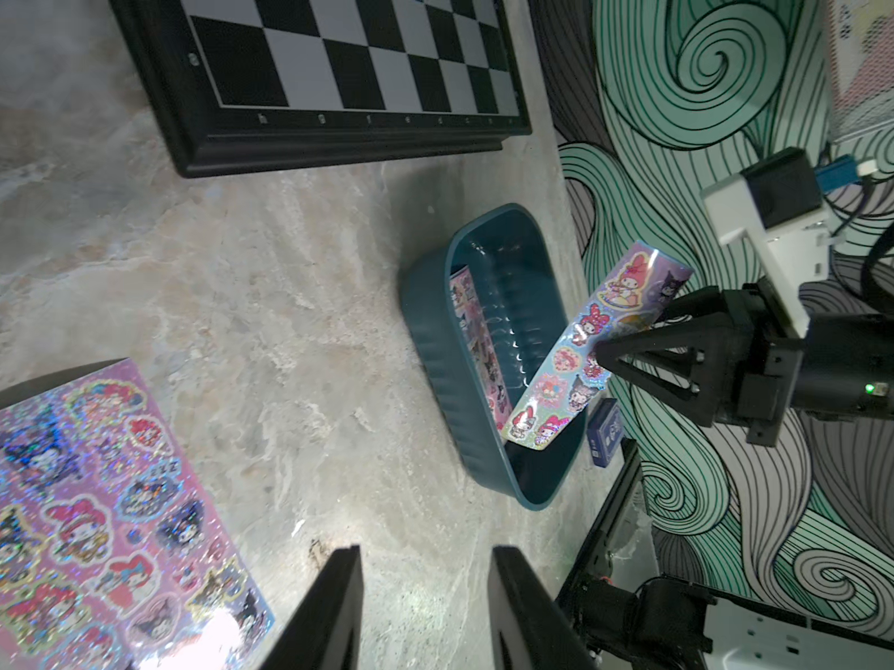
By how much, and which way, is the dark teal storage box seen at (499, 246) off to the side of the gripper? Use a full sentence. In the left-right direction, the dark teal storage box seen at (499, 246) is displaced from the claw by 76 millimeters right.
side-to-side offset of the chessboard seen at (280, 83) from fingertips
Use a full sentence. With respect to the gripper tips, the lateral displacement of the chessboard seen at (280, 83) is 84 millimeters left.
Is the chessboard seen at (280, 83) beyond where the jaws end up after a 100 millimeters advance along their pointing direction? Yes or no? Yes.
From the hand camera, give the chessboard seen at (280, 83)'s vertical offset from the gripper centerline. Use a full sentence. The up/down move of the end effector in its own frame that lines it up with the chessboard seen at (280, 83) is 116 millimeters up.
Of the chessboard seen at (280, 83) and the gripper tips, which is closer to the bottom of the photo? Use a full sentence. The gripper tips are nearer the bottom of the photo than the chessboard seen at (280, 83).
